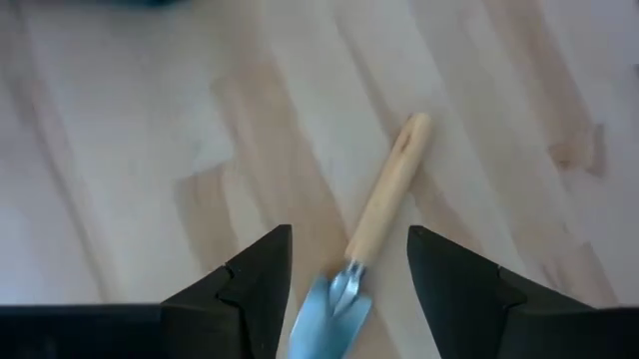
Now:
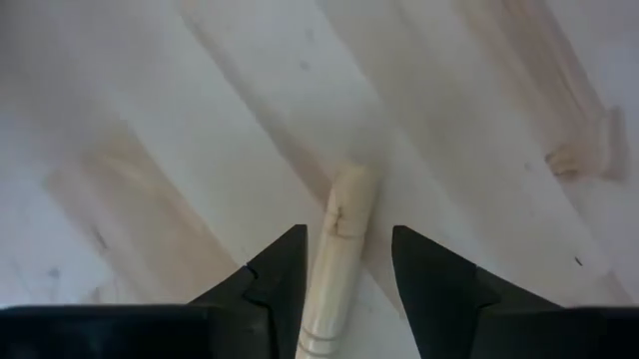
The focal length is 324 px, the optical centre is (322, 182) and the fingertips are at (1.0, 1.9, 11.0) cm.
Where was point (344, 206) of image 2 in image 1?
[410, 139]
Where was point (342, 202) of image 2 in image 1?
[409, 136]
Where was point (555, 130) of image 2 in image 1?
[558, 130]
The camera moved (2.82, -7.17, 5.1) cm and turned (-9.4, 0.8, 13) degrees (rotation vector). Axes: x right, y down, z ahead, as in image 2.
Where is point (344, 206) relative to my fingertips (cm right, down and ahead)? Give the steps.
Match in image 1: (410, 139)
Lens distortion: small
Corrected for the turn = (410, 139) rotated by (9.4, -0.8, -13) degrees = (390, 65)
Disparity in y = 65 − 206 = -141 px
Pixels from centre = 65 − 182 = -117 px
Depth = (focal length × move down − pixels from centre × move ahead) / disparity = (324 × (-7.17) − (-117) × 5.1) / (-141) = (-2323.08 − (-596.7)) / (-141) = -1726.38 / (-141) = 12.2 cm
Right of the camera = (x − centre x) × depth / focal length = (344 − 322) × 12.2 / 324 = 0.8 cm
Down from the camera = (y − centre y) × depth / focal length = (206 − 182) × 12.2 / 324 = 0.9 cm
From the fingertips = (right, down, depth) − fingertips = (0.8, 0.9, 12.2) − (1.0, 1.9, 11.0) = (-0.2, -1.0, 1.2) cm
Between the fingers? no
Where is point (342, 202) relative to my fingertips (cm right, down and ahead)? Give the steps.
Match in image 1: (409, 136)
Lens distortion: small
Corrected for the turn = (409, 136) rotated by (9.4, -0.8, -13) degrees = (389, 62)
Disparity in y = 62 − 202 = -140 px
Pixels from centre = 62 − 182 = -120 px
Depth = (focal length × move down − pixels from centre × move ahead) / disparity = (324 × (-7.17) − (-120) × 5.1) / (-140) = (-2323.08 − (-612)) / (-140) = -1711.08 / (-140) = 12.2 cm
Right of the camera = (x − centre x) × depth / focal length = (342 − 322) × 12.2 / 324 = 0.8 cm
Down from the camera = (y − centre y) × depth / focal length = (202 − 182) × 12.2 / 324 = 0.8 cm
From the fingertips = (right, down, depth) − fingertips = (0.8, 0.8, 12.2) − (1.0, 1.9, 11.0) = (-0.2, -1.1, 1.2) cm
Between the fingers? no
